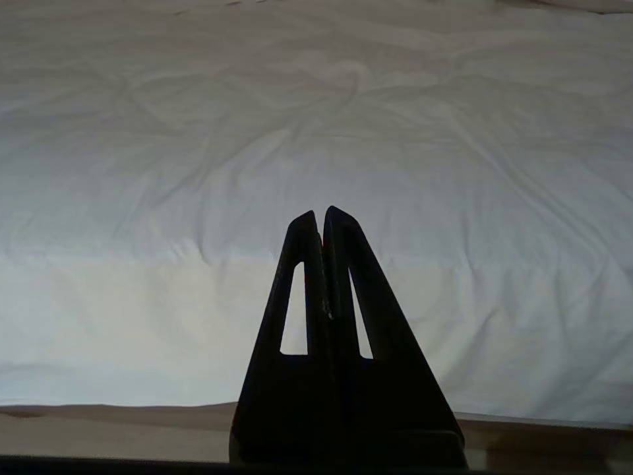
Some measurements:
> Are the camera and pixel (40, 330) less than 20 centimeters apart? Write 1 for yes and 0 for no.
0
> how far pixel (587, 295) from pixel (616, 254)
Around 4.1 centimeters.
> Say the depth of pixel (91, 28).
Looks like 69.4 centimeters.
